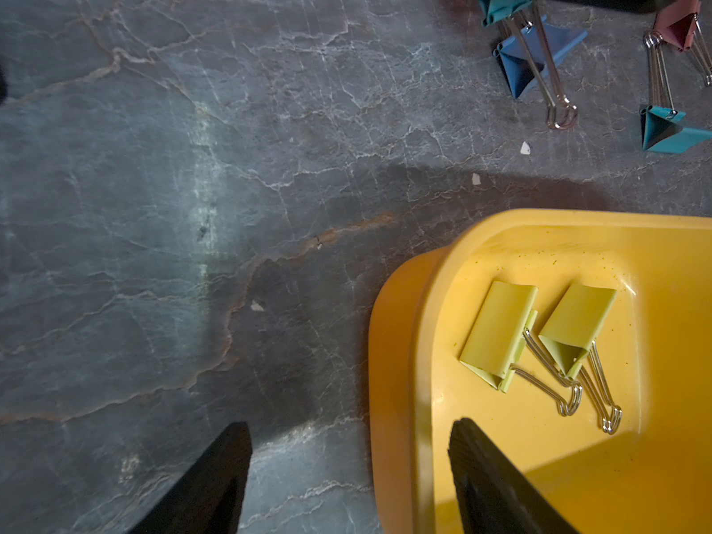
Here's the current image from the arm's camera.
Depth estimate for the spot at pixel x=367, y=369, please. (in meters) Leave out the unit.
0.152
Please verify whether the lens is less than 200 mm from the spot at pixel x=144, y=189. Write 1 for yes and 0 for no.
1
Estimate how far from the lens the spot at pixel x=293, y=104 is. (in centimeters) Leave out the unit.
14.5
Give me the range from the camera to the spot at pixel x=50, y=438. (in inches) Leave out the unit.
4.2
